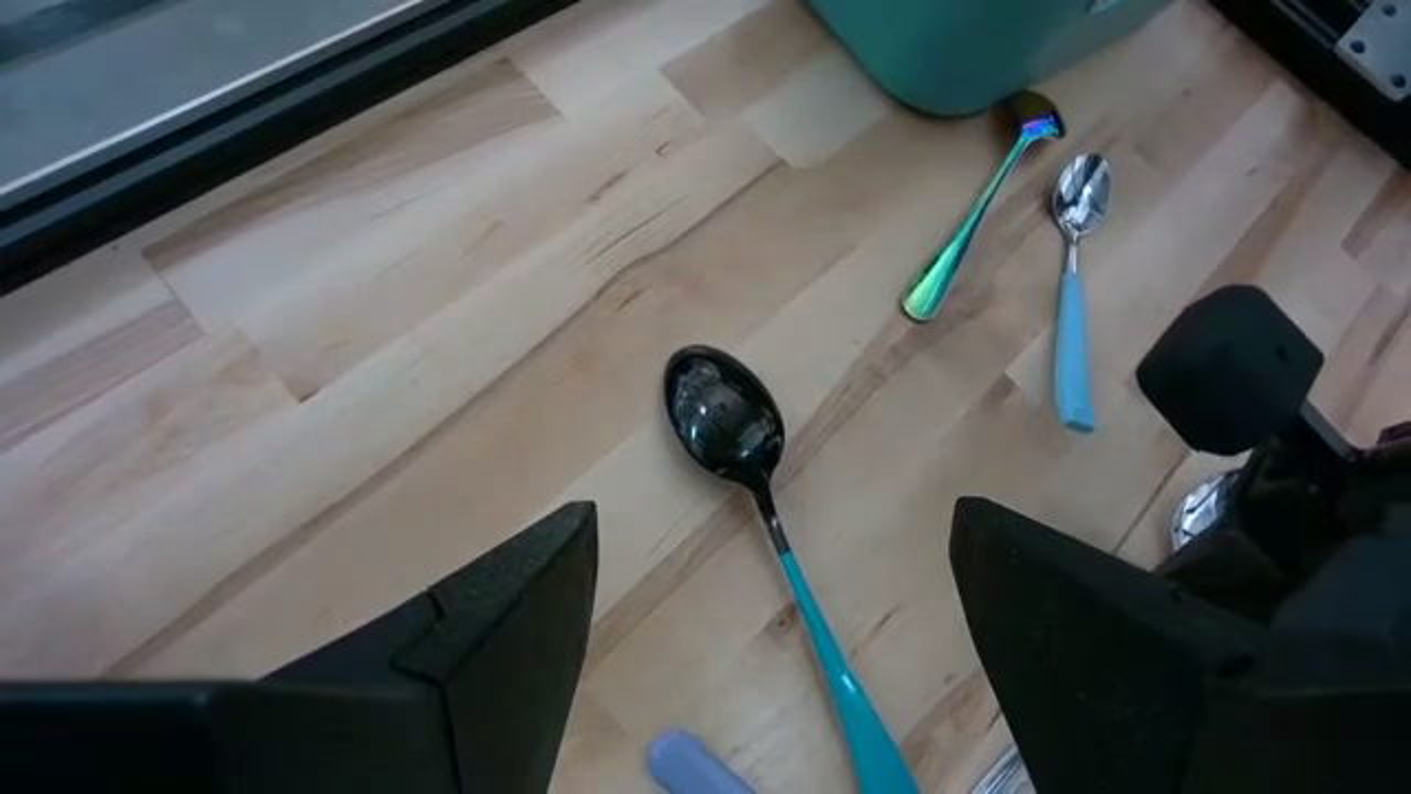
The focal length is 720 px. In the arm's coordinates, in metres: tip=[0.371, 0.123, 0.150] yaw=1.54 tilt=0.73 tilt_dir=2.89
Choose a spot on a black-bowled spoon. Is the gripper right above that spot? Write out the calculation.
Black-bowled spoon: at (722, 411)
Spot straight below the gripper: (654, 612)
Gap right in the image ≈ 0.023 m
Gap up in the image ≈ 0.074 m
Image right, in the arm's axes = (cos(yaw), sin(yaw)) = (cos(1.54), sin(1.54)) = (0.031, 1.000)
Image up, in the arm's axes = (-sin(yaw), cos(yaw)) = (-1.000, 0.031)
Move = gap right × image right + gap up × image up = 0.023 × (0.031, 1.000) + 0.074 × (-1.000, 0.031) = (-0.073, 0.025) m
Target = tip + move = (0.371, 0.123) + (-0.073, 0.025) = (0.298, 0.148) m
Distance to move = √((-0.073)² + 0.025²) = 0.077 m
Lined up (within 0.02 m)? 0.077 ≥ 0.02, so no
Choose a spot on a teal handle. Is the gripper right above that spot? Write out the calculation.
Teal handle: at (1070, 353)
Spot straight below the gripper: (654, 612)
Gap right in the image ≈ 0.185 m
Gap up in the image ≈ 0.115 m
Image right, in the arm's axes = (cos(yaw), sin(yaw)) = (cos(1.54), sin(1.54)) = (0.031, 1.000)
Image up, in the arm's axes = (-sin(yaw), cos(yaw)) = (-1.000, 0.031)
Move = gap right × image right + gap up × image up = 0.185 × (0.031, 1.000) + 0.115 × (-1.000, 0.031) = (-0.109, 0.189) m
Target = tip + move = (0.371, 0.123) + (-0.109, 0.189) = (0.262, 0.312) m
Distance to move = √((-0.109)² + 0.189²) = 0.218 m
Lined up (within 0.02 m)? 0.218 ≥ 0.02, so no
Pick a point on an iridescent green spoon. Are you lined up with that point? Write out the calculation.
Iridescent green spoon: at (1030, 109)
Spot straight below the gripper: (654, 612)
Gap right in the image ≈ 0.191 m
Gap up in the image ≈ 0.258 m
Image right, in the arm's axes = (cos(yaw), sin(yaw)) = (cos(1.54), sin(1.54)) = (0.031, 1.000)
Image up, in the arm's axes = (-sin(yaw), cos(yaw)) = (-1.000, 0.031)
Move = gap right × image right + gap up × image up = 0.191 × (0.031, 1.000) + 0.258 × (-1.000, 0.031) = (-0.252, 0.199) m
Target = tip + move = (0.371, 0.123) + (-0.252, 0.199) = (0.119, 0.322) m
Distance to move = √((-0.252)² + 0.199²) = 0.321 m
Lined up (within 0.02 m)? 0.321 ≥ 0.02, so no
